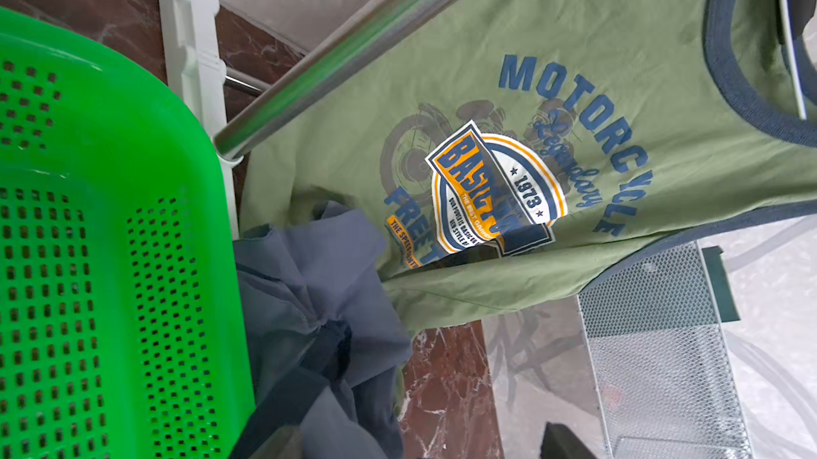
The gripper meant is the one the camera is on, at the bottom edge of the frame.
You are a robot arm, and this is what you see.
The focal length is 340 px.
- How far from the tips of my gripper is the green basket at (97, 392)?
A: 16.3 cm
B: 24.7 cm
C: 37.5 cm
D: 56.8 cm
- B
